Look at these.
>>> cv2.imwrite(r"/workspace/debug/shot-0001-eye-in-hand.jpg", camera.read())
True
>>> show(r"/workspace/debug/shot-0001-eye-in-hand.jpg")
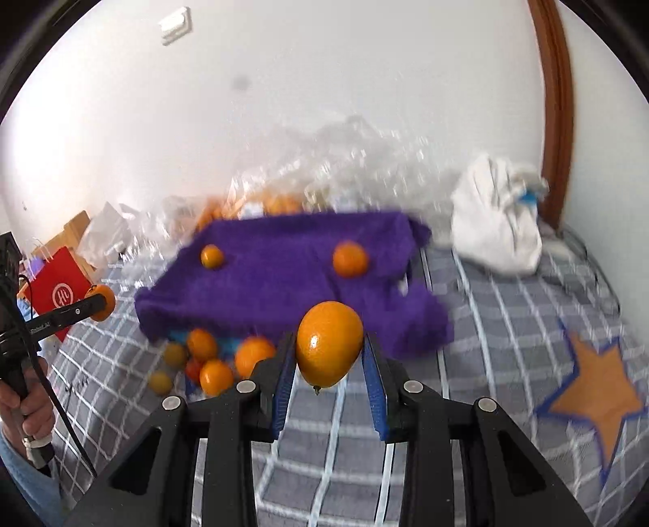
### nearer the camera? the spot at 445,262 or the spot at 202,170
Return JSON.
{"result": "spot at 445,262"}

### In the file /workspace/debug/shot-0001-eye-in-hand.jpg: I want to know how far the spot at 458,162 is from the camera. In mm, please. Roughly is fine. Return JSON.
{"result_mm": 416}

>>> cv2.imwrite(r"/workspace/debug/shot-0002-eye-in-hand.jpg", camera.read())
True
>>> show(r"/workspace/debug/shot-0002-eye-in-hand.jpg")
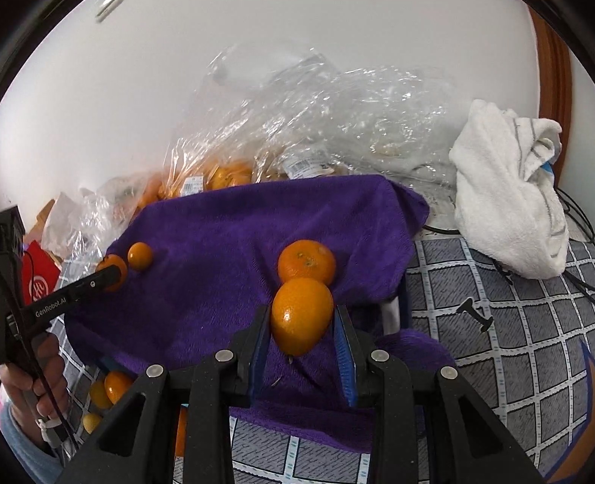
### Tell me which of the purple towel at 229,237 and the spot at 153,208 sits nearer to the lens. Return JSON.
{"result": "purple towel at 229,237"}

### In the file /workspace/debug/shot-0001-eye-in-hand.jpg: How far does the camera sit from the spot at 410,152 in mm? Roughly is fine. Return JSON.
{"result_mm": 377}

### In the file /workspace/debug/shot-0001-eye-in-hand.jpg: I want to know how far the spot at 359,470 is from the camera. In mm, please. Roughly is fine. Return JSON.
{"result_mm": 136}

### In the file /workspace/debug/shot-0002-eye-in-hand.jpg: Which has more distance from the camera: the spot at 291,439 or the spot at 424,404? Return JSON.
{"result": "spot at 291,439"}

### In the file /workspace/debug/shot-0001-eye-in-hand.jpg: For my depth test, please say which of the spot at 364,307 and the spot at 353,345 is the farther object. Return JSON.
{"result": "spot at 364,307"}

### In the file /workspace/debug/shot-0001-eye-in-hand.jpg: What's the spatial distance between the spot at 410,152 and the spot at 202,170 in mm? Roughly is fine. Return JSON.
{"result_mm": 462}

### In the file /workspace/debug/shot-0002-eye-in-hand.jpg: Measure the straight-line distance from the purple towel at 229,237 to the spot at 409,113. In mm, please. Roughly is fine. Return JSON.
{"result_mm": 268}

